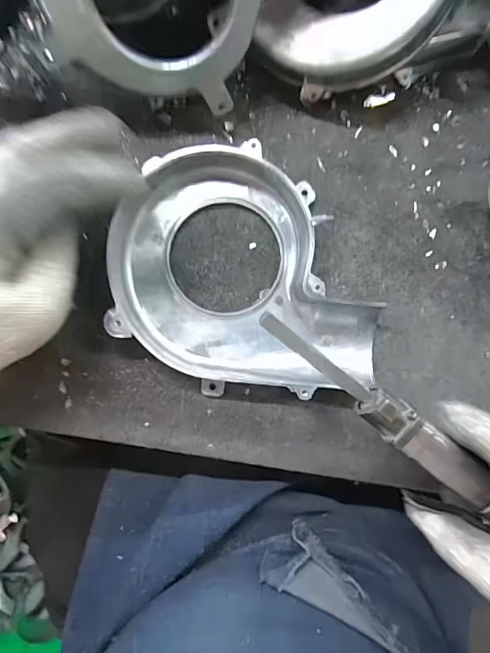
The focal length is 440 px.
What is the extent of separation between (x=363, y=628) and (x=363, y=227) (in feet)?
0.94

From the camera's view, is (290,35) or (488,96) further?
(488,96)

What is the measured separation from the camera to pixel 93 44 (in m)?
0.27

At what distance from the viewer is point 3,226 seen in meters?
0.21

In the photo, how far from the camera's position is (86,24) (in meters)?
0.26

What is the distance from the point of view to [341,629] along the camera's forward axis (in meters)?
0.31

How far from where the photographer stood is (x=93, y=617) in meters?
0.36

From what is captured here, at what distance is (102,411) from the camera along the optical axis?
326mm

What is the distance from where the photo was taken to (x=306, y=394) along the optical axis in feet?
0.99

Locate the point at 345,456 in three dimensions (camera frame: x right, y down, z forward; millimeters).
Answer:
(76, 98, 333)

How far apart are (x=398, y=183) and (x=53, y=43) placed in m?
0.25

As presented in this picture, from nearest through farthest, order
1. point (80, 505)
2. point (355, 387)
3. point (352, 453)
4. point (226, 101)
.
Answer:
1. point (355, 387)
2. point (226, 101)
3. point (352, 453)
4. point (80, 505)

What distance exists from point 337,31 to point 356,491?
1.244ft

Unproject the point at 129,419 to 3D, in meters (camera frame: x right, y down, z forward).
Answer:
(-0.085, 0.068, 0.325)

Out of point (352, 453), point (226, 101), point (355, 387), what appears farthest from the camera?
point (352, 453)

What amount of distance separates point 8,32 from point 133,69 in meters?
0.11

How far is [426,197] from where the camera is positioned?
0.33 metres

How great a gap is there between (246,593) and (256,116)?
35.3cm

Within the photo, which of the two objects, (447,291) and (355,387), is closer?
(355,387)

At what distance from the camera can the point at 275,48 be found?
29.3 cm

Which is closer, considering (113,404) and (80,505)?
(113,404)

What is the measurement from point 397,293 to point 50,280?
0.787 ft

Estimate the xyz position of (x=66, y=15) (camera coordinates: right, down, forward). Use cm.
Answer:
(-10.3, -17.8, 25.5)
